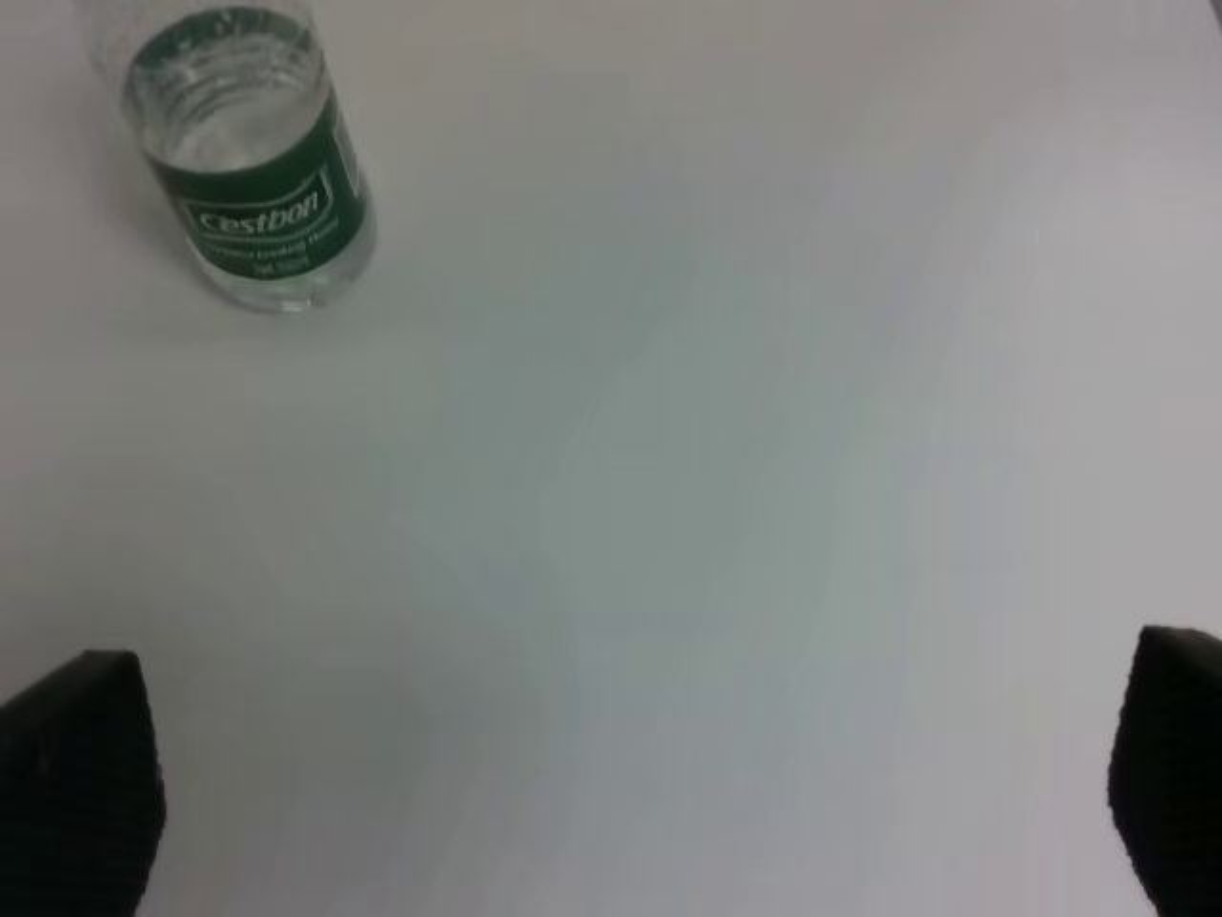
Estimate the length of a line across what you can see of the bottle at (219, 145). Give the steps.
Physical span: about 5.2 cm
Edge pixels: (152, 167), (339, 107)
Apparent span = sqrt((339 - 152)^2 + (167 - 107)^2) = 196 px
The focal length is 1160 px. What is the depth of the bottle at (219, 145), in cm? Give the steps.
Depth = focal length * physical span / apparent span = 1160 * 5.2 / 196 = 30.8 cm
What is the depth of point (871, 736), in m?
0.317
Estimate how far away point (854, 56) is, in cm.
43.7
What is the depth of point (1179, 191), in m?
0.414
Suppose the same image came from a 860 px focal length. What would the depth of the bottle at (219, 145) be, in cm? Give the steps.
Depth = focal length * physical span / apparent span = 860 * 5.2 / 196 = 22.8 cm
